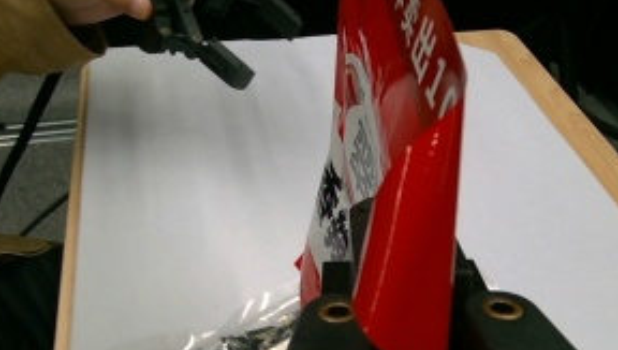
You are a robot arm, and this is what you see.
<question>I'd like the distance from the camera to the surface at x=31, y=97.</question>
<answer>Relative to the camera, the surface at x=31, y=97 sits at a depth of 1.498 metres.</answer>
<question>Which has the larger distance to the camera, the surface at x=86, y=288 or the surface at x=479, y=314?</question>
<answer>For the surface at x=86, y=288 versus the surface at x=479, y=314, the deeper object is the surface at x=86, y=288.</answer>
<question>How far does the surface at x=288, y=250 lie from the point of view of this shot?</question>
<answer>The camera sees the surface at x=288, y=250 at a depth of 0.402 metres.</answer>
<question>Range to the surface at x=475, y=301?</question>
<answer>The surface at x=475, y=301 sits 0.072 metres from the camera.</answer>
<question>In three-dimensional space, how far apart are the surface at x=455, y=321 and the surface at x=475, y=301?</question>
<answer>The surface at x=455, y=321 and the surface at x=475, y=301 are 0.005 metres apart.</answer>
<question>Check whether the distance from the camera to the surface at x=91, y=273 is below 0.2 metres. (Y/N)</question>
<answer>N</answer>
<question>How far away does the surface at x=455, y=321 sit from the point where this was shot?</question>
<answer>From the viewpoint of this photo, the surface at x=455, y=321 is 0.075 metres away.</answer>
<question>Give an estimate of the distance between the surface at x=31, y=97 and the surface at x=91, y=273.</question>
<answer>The Euclidean distance from the surface at x=31, y=97 to the surface at x=91, y=273 measures 1.329 metres.</answer>
